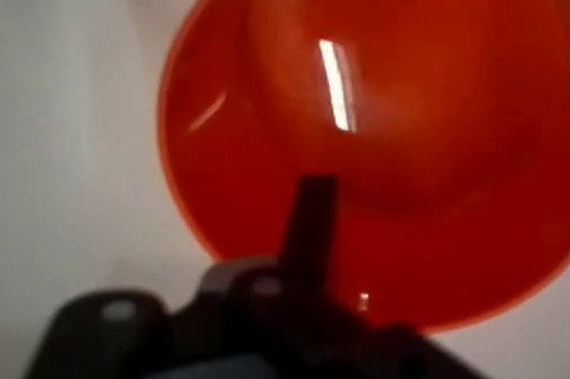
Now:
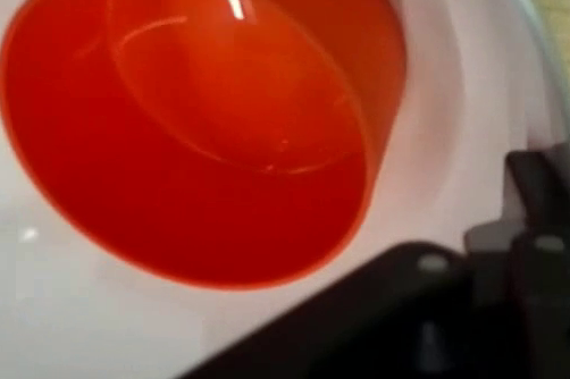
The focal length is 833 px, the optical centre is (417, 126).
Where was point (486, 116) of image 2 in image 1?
out of view
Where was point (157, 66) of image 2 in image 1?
hidden
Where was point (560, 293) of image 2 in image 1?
on the gripper
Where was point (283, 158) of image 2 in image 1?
out of view
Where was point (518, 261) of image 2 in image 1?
on the gripper
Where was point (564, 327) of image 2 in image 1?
on the gripper
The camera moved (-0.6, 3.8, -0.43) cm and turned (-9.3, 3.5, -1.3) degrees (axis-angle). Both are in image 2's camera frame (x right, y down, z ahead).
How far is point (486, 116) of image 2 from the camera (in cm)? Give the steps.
In image 1: out of view, so can't triangulate
Depth ≈ 19.8 cm
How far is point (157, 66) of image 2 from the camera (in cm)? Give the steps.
In image 1: hidden, so can't triangulate
Depth ≈ 22.1 cm
